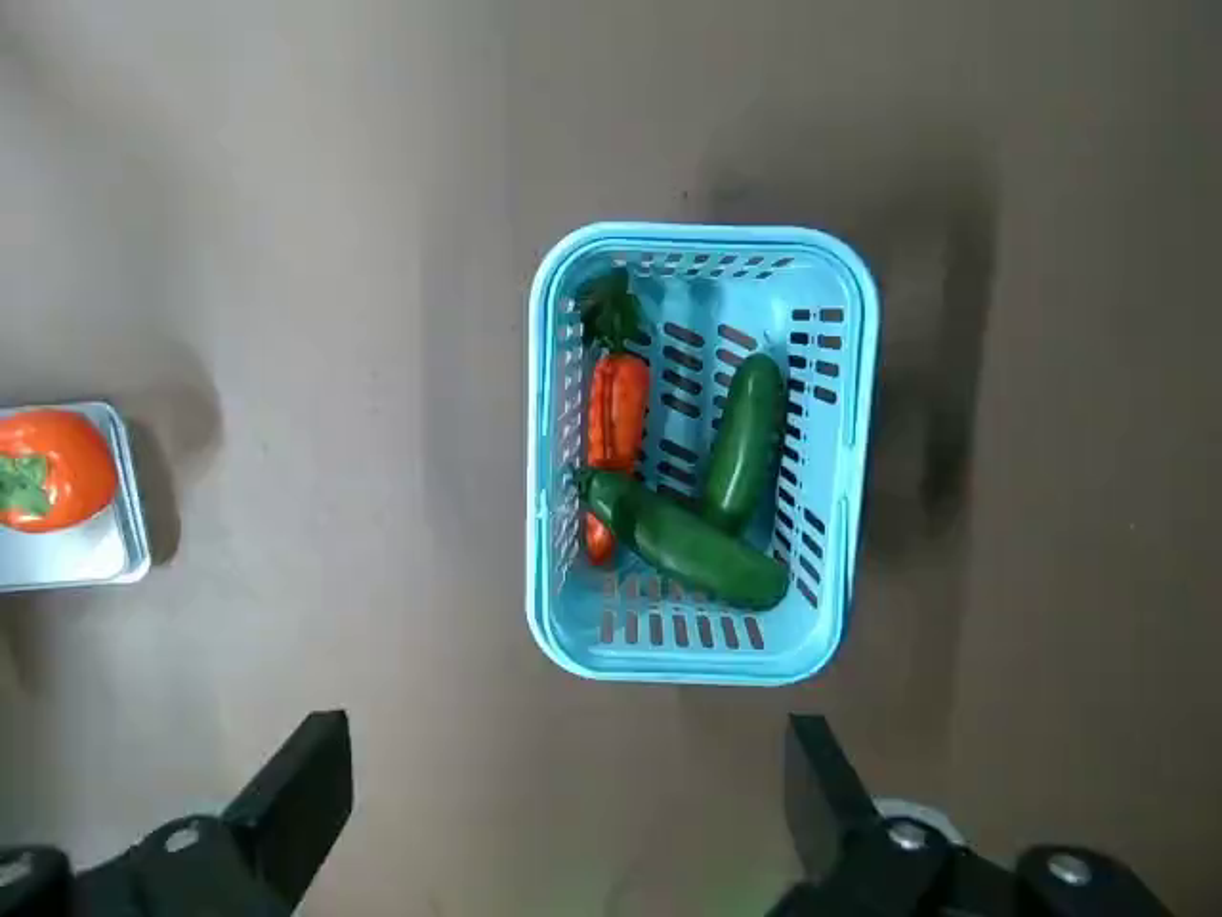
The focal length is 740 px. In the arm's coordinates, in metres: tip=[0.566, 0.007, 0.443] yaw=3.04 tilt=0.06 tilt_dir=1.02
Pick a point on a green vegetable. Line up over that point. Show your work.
Green vegetable: at (707, 558)
Where the gripper would land: (618, 442)
Error right in the image ≈ 0.063 m
Error up in the image ≈ -0.078 m
Image right, in the arm's axes = (cos(yaw), sin(yaw)) = (cos(3.04), sin(3.04)) = (-0.995, 0.101)
Image up, in the arm's axes = (-sin(yaw), cos(yaw)) = (-0.101, -0.995)
Move = error right × image right + error up × image up = 0.063 × (-0.995, 0.101) + (-0.078) × (-0.101, -0.995) = (-0.055, 0.084) m
Goal = tip + move = (0.566, 0.007) + (-0.055, 0.084) = (0.511, 0.091) m
Distance to move = √((-0.055)² + 0.084²) = 0.100 m
Lined up to begin with (within 0.02 m)? 0.100 ≥ 0.02, so no
